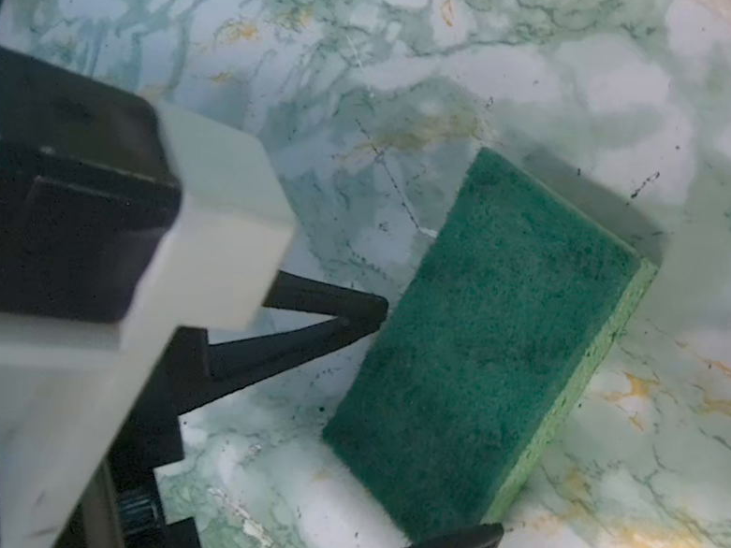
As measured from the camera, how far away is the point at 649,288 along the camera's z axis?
18.8 cm

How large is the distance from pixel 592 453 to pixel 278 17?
0.252 m

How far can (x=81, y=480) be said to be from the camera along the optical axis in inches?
5.95

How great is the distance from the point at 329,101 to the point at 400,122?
4.4 centimetres

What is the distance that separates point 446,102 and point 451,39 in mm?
25

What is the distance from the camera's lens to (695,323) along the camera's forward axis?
174mm

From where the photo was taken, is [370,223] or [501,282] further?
[370,223]

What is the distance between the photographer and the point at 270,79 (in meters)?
0.341

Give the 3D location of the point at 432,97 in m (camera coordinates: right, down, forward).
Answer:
(0.029, -0.067, 0.269)

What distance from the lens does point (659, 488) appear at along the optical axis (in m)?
0.173

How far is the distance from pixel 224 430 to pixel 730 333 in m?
0.229

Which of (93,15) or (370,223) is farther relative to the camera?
(93,15)

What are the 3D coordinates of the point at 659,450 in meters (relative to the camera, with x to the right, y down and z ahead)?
(0.088, 0.051, 0.175)

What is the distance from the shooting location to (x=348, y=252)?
0.936ft

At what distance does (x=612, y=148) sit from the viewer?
0.207 meters

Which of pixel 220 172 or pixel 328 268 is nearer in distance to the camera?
pixel 220 172

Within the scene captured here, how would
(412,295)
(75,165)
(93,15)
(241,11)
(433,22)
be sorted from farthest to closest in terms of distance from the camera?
(93,15) > (241,11) > (433,22) > (412,295) > (75,165)

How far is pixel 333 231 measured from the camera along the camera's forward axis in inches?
11.57

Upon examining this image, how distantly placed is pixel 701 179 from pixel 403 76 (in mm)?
140

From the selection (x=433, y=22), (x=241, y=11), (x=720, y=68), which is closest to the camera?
(x=720, y=68)

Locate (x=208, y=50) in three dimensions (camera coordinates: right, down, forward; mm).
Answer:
(-70, -105, 380)

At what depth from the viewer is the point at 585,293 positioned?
0.596 ft

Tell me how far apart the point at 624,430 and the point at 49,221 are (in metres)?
0.149
